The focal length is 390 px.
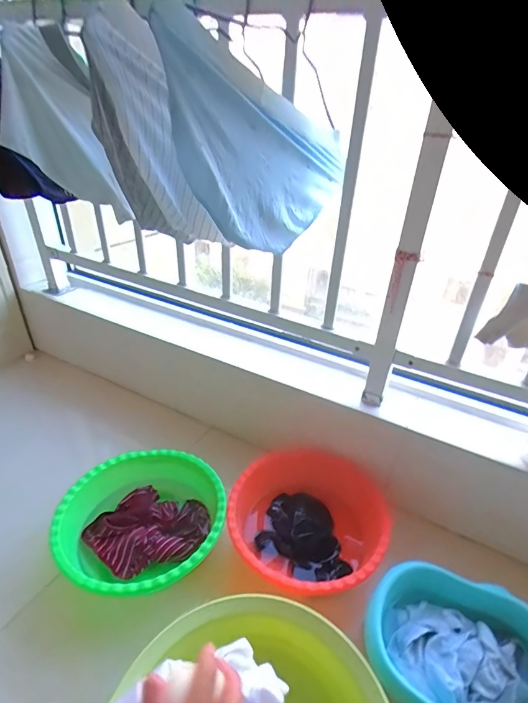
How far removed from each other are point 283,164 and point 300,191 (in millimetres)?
67

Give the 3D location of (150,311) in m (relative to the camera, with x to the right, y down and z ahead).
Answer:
(-0.323, -0.111, 1.143)

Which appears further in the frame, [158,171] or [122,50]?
[158,171]

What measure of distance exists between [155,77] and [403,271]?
18.48 inches

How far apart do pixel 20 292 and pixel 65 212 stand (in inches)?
13.98

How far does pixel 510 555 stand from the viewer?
81.1 centimetres

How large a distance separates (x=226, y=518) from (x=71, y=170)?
2.374 ft

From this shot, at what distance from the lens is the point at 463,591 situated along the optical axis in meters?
0.62

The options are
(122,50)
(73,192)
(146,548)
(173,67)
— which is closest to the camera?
(173,67)

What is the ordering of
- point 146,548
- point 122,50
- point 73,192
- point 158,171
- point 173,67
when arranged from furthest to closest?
point 73,192
point 146,548
point 158,171
point 122,50
point 173,67

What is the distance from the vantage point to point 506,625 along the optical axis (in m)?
0.59

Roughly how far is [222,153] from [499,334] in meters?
0.50

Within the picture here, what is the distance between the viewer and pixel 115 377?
1.31 meters

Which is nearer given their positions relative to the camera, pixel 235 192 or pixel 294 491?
pixel 235 192

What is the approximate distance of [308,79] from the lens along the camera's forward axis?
0.65 m

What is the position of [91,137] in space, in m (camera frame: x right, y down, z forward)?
(-0.330, -0.409, 0.787)

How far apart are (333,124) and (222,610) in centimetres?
80.8

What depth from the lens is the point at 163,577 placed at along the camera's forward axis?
622 mm

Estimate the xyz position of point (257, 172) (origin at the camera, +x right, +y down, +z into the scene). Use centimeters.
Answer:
(-0.9, -27.1, 61.4)

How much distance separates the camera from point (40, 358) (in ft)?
4.52

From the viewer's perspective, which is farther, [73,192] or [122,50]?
[73,192]

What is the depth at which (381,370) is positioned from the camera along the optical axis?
0.79m

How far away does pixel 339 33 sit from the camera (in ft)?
1.98
